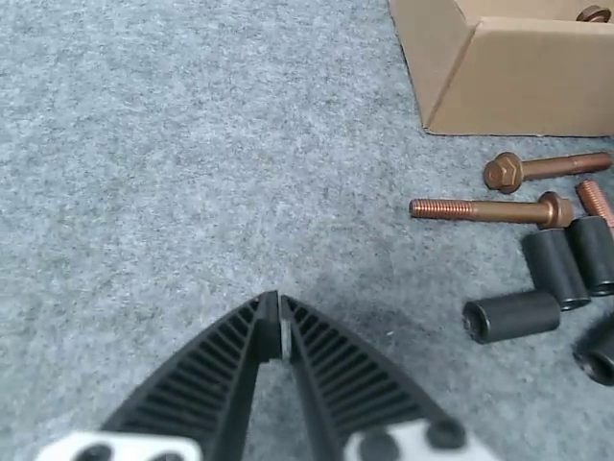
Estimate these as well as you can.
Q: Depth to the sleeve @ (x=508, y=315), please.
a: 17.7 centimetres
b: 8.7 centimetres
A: a
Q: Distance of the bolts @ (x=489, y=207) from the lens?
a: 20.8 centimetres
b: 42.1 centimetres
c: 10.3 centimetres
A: a
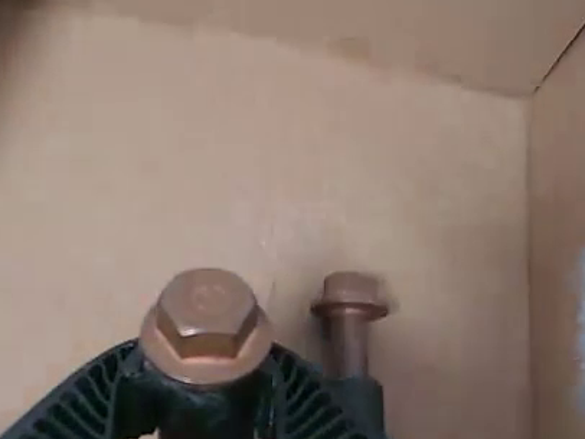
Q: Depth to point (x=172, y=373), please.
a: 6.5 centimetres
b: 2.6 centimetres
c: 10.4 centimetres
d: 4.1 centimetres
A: c
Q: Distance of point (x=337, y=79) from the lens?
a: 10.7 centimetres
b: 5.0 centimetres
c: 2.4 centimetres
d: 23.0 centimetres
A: d
